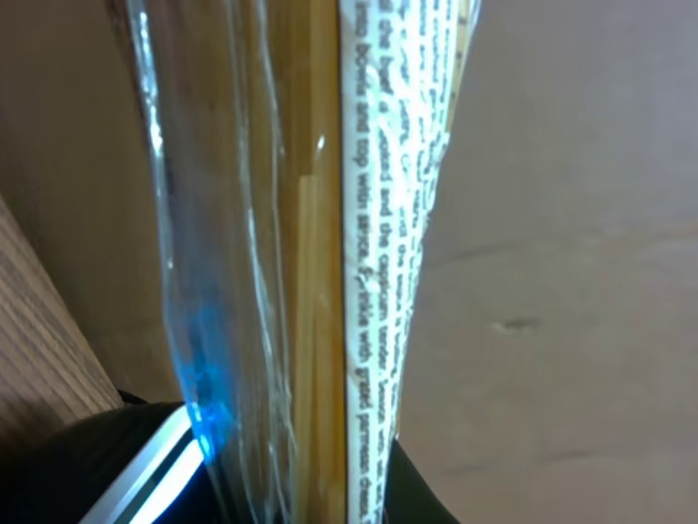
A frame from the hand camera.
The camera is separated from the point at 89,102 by 8.3 in.
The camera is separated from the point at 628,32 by 7.5 in.
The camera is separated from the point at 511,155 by 8.4 in.
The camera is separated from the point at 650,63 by 7.7 in.
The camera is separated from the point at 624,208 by 8.7 in.
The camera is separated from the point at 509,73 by 7.9 in.
